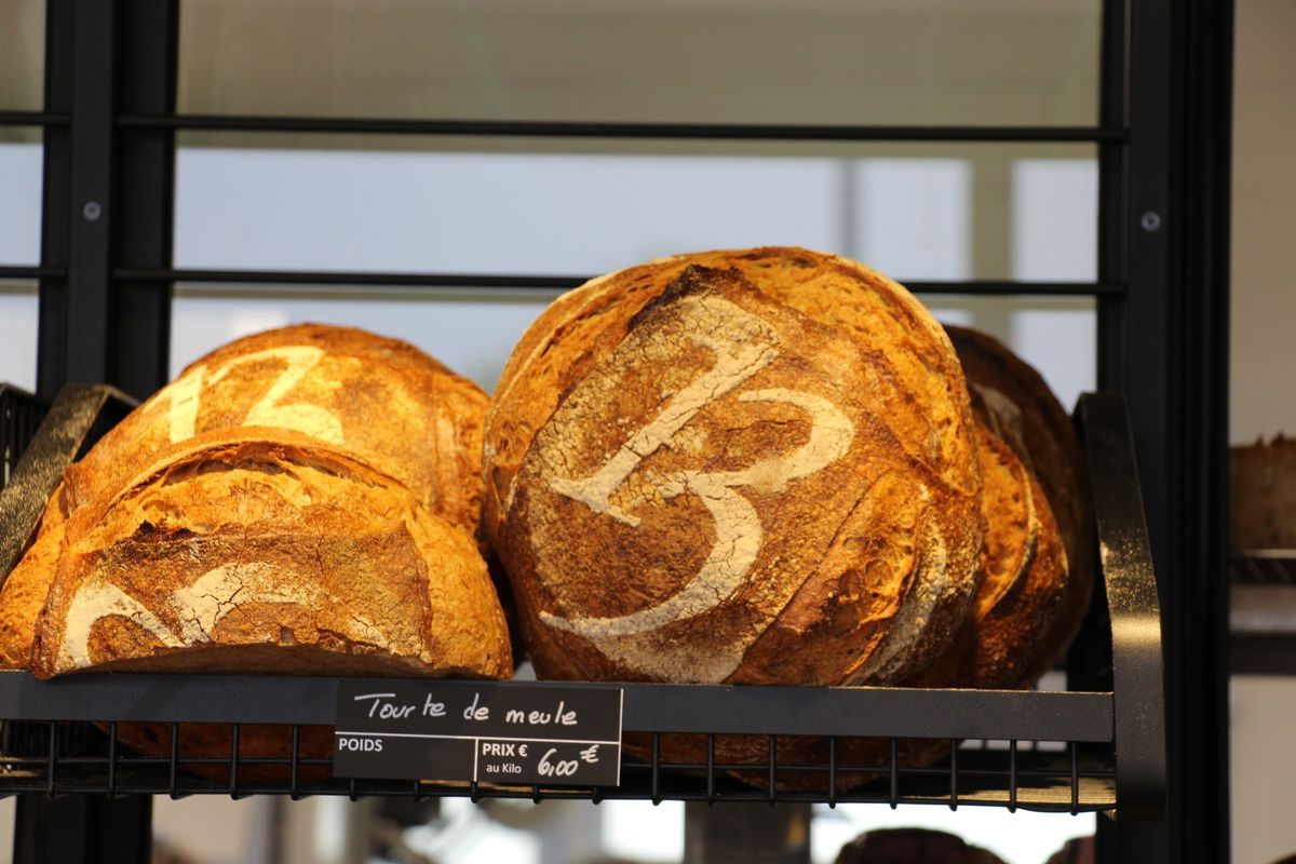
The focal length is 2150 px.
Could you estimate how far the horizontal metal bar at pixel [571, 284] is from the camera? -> 1.62 m.
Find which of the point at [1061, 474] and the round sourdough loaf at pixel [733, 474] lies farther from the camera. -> The point at [1061, 474].
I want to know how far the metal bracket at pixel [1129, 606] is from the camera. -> 1.25 m.
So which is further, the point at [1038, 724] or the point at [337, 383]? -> The point at [337, 383].
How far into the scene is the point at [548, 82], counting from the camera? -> 1.70 m.
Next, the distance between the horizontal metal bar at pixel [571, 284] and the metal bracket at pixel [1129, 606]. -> 0.55 m.
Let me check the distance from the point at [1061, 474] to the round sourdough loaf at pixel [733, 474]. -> 0.31 m.
